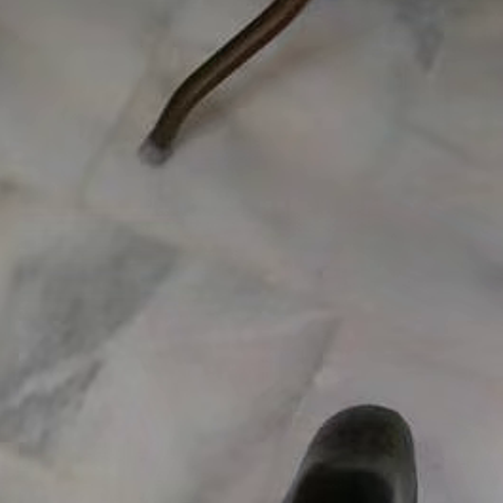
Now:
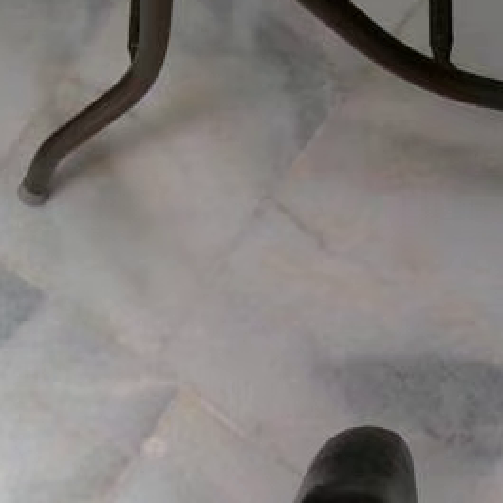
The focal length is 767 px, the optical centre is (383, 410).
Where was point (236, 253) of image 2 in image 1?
[377, 179]
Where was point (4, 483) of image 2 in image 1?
[170, 440]
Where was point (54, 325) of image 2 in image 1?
[197, 277]
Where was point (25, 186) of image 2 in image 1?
[150, 144]
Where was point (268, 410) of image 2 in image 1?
[440, 324]
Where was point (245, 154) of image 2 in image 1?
[369, 85]
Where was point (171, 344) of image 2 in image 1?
[326, 276]
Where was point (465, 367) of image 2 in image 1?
out of view
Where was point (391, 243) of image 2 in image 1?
out of view
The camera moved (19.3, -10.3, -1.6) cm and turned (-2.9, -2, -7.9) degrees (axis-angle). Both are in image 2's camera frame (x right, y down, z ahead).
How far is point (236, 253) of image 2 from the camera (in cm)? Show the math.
Same point in image 1: (377, 179)
Lens distortion: small
Without the rotation = (377, 179) rotated by (2.9, 2, 7.9) degrees = (439, 139)
Disparity in x = 439 - 236 = 203 px
Pixels from centre = 439 - 383 = 56 px
Depth = (focal length * move right - pixels from centre * move ahead) / disparity = (767 * 19.3 - 56 * (-1.6)) / 203 = (14803.1 - (-89.6)) / 203 = 14892.7 / 203 = 73.4 cm
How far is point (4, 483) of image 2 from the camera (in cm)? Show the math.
Same point in image 1: (170, 440)
Lens distortion: small
Without the rotation = (170, 440) rotated by (2.9, 2, 7.9) degrees = (199, 374)
Disparity in x = 199 - 4 = 195 px
Pixels from centre = 199 - 383 = -184 px
Depth = (focal length * move right - pixels from centre * move ahead) / disparity = (767 * 19.3 - (-184) * (-1.6)) / 195 = (14803.1 - 294.4) / 195 = 14508.7 / 195 = 74.4 cm
